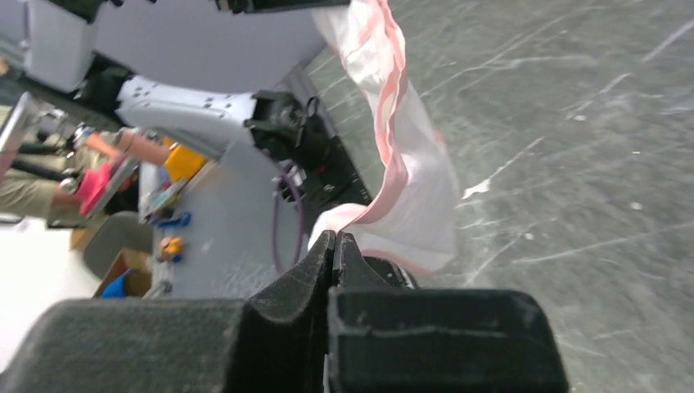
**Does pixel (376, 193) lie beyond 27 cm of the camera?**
Yes.

